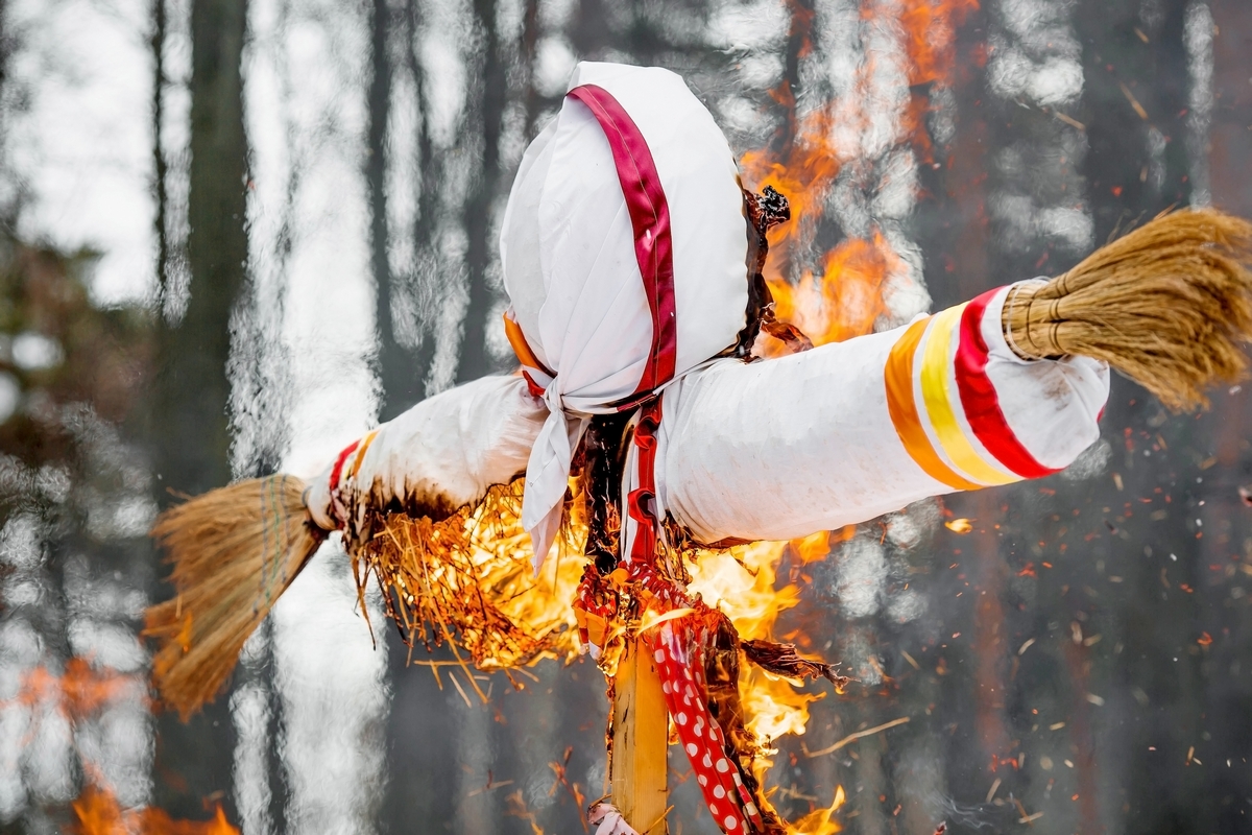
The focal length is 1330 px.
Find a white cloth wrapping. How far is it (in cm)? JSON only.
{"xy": [749, 433], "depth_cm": 169.6}
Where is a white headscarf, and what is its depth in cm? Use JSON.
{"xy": [605, 257], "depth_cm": 180.1}
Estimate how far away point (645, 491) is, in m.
1.857
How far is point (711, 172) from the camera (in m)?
1.840
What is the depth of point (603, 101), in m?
1.852
